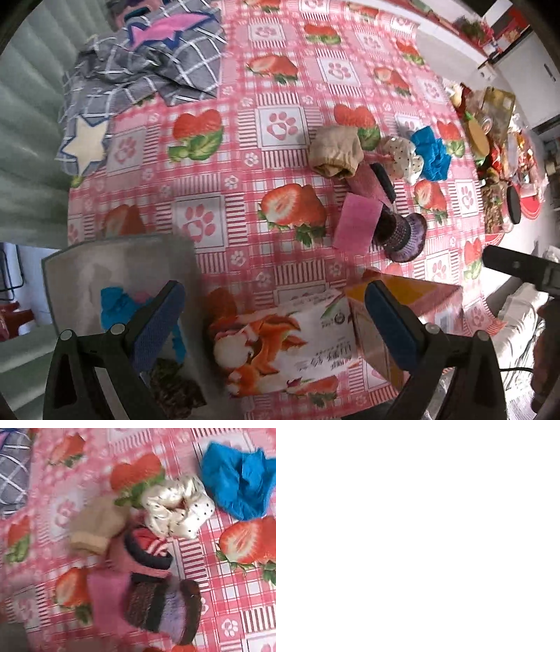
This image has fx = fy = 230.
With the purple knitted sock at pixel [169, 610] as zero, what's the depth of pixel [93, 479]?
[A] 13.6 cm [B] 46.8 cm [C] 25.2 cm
A

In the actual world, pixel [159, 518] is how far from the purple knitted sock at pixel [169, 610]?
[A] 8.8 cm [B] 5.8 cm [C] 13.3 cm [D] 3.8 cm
A

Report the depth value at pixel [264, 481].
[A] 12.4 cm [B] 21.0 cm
B

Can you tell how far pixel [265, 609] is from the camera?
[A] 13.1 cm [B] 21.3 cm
B

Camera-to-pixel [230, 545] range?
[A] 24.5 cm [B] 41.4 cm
A

